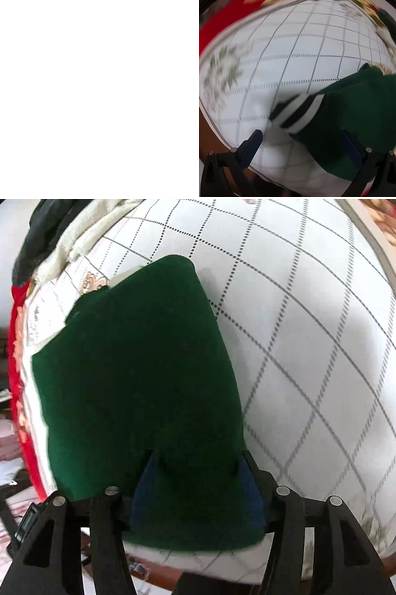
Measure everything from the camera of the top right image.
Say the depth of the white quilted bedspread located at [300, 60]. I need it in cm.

16.6cm.

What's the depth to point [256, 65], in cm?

15.7cm.

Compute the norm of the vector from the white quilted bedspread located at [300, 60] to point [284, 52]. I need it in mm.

36mm.

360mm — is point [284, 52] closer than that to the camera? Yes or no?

Yes.

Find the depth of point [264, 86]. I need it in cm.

15.9cm.

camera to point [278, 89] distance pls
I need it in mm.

162mm.

